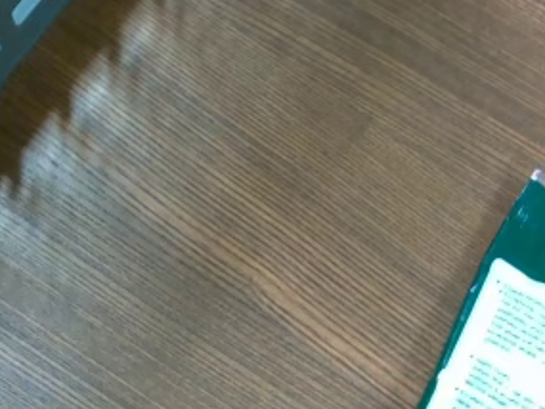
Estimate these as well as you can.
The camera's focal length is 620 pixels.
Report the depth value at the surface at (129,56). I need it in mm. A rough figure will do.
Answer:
288
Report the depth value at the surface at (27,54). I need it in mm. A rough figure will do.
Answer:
280
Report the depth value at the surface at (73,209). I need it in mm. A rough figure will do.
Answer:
268
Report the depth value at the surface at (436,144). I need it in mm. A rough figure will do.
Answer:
296
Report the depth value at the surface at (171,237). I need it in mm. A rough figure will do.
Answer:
270
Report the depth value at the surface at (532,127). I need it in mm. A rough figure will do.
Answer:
305
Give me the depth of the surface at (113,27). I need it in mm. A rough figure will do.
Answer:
290
